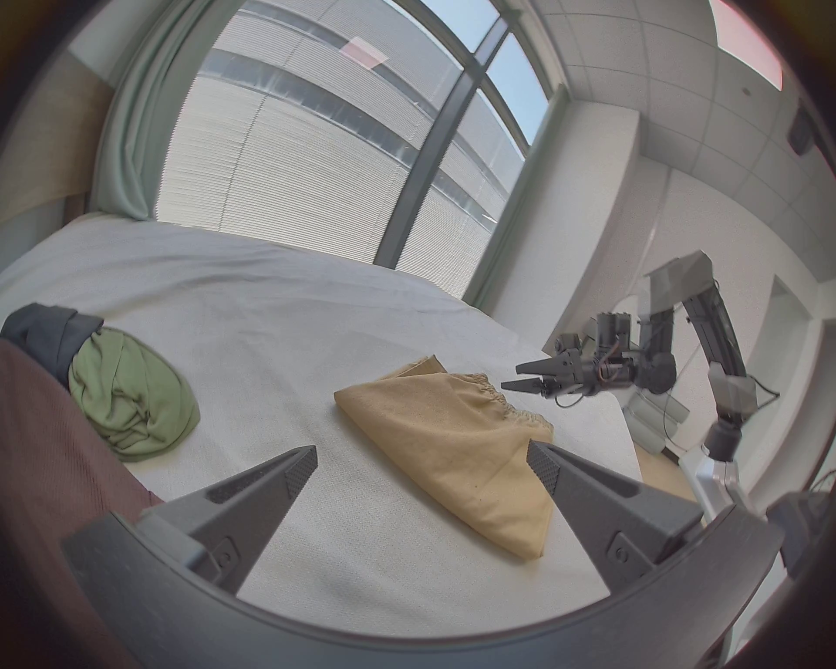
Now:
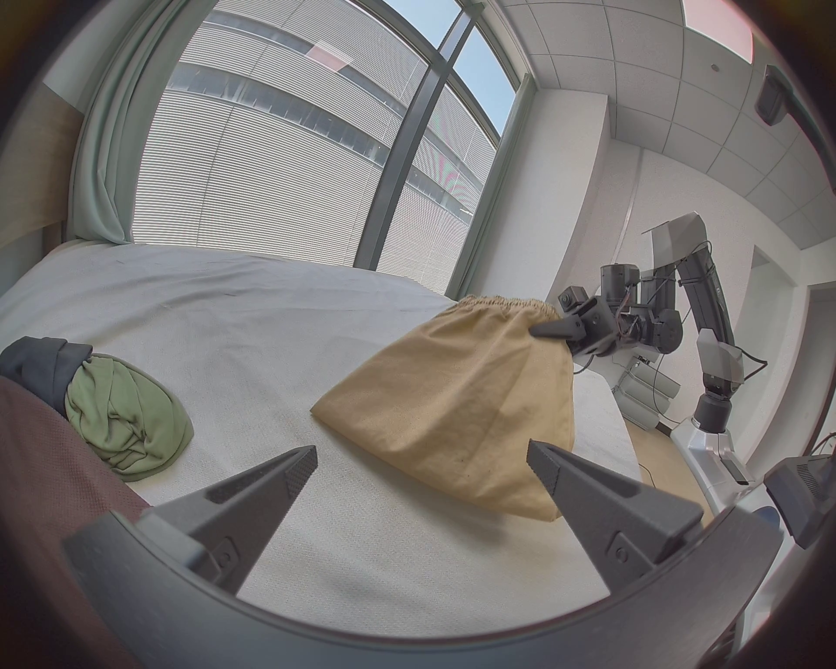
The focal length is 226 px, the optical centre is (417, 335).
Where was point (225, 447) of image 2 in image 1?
[232, 436]
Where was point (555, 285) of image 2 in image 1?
[573, 299]
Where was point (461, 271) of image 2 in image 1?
[479, 277]
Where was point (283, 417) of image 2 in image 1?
[294, 410]
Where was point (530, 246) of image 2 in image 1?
[551, 258]
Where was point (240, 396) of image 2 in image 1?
[251, 384]
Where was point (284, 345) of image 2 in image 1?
[301, 336]
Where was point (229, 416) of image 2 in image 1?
[238, 403]
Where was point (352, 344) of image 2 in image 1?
[368, 341]
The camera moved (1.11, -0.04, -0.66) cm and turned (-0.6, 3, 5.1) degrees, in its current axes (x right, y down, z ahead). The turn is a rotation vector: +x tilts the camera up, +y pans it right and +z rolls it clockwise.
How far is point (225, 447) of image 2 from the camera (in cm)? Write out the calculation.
Same point in image 1: (232, 436)
Lens distortion: too large to triangulate
Estimated depth ≈ 14.6 cm
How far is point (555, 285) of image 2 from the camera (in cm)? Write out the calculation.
Same point in image 1: (573, 299)
Lens distortion: too large to triangulate
Estimated depth ≈ 182.1 cm
